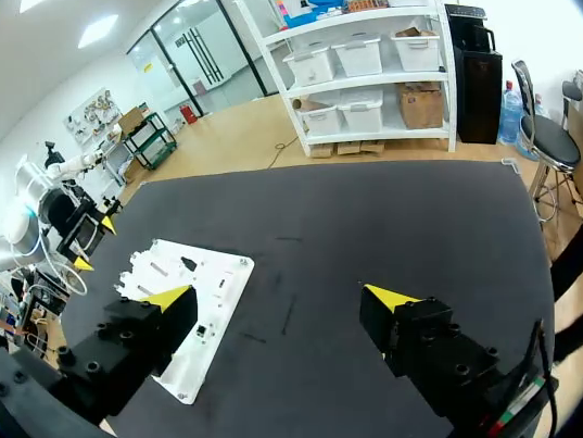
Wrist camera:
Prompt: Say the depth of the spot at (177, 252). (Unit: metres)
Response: 0.434

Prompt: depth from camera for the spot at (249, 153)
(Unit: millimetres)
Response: 2030

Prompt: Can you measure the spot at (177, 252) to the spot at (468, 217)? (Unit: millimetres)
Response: 528

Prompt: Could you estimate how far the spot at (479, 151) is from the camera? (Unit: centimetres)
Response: 109.4

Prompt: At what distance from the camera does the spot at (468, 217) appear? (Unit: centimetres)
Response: 26.2

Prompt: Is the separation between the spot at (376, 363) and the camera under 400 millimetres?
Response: Yes.

